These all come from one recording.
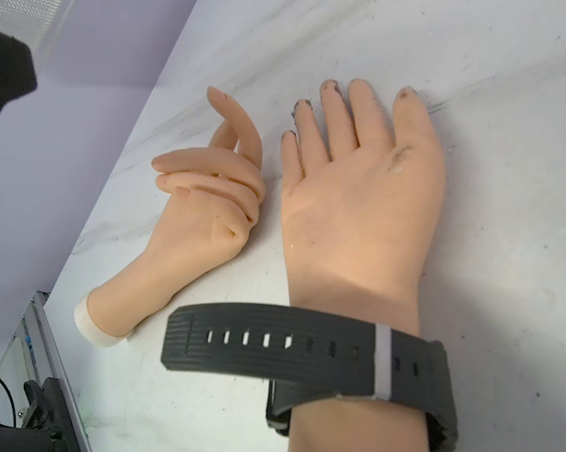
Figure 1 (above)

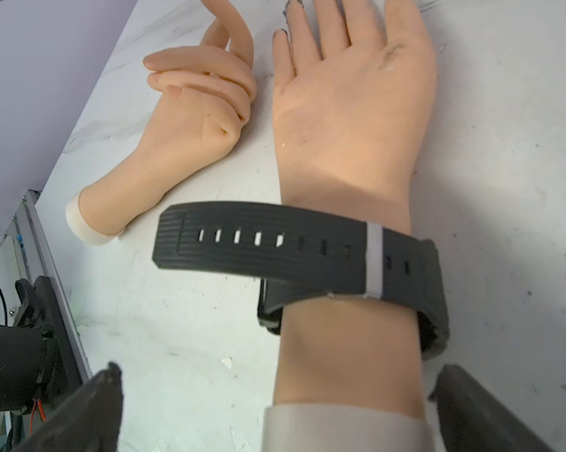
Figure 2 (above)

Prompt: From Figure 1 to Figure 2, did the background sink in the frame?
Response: no

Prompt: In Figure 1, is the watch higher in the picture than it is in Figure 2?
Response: no

